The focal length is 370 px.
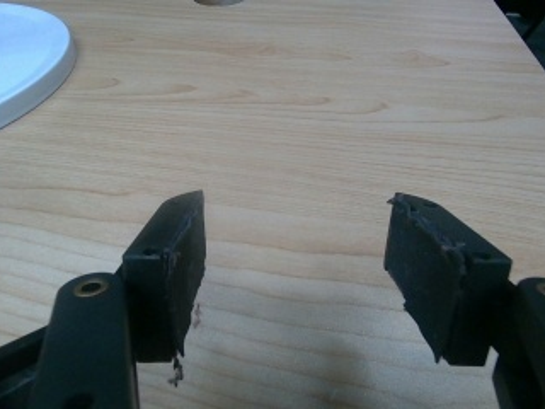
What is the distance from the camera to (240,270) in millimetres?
139

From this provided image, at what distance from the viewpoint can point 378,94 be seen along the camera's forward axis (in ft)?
0.740

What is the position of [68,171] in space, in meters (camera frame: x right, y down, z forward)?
(-0.098, -0.016, 0.173)

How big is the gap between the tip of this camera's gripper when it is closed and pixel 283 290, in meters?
0.031

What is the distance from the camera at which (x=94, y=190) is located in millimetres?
165

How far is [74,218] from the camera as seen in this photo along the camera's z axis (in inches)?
6.03

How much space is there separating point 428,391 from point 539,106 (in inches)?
7.46

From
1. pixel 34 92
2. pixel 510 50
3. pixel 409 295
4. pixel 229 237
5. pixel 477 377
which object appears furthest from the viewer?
pixel 510 50

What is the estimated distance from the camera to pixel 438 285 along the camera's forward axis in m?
0.077

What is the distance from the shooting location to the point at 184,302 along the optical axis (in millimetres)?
78

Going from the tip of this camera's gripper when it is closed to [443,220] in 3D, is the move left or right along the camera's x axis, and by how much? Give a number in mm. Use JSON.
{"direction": "right", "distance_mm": 34}

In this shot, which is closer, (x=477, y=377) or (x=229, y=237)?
(x=477, y=377)

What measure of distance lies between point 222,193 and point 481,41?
0.241 m

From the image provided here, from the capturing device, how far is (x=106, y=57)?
0.254 meters

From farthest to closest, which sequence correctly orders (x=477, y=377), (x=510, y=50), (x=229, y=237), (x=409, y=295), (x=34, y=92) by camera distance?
(x=510, y=50), (x=34, y=92), (x=229, y=237), (x=477, y=377), (x=409, y=295)

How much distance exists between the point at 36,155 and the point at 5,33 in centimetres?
14.3

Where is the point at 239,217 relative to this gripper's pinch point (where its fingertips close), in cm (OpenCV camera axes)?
(-1.9, -0.3, 4.4)

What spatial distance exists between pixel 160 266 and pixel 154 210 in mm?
96

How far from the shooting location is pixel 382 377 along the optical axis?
0.114m

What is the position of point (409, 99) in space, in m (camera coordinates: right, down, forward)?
(0.081, -0.062, 0.222)

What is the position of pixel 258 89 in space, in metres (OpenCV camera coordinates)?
(-0.009, -0.071, 0.227)

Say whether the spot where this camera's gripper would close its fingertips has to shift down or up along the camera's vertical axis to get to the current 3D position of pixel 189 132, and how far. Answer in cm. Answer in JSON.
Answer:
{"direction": "up", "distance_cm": 4.7}

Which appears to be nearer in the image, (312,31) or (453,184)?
(453,184)

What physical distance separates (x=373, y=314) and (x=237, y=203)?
7.1cm

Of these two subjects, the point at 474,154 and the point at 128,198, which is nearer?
the point at 128,198

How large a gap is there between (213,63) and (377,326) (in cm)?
19.9

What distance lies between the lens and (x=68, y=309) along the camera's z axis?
59 mm
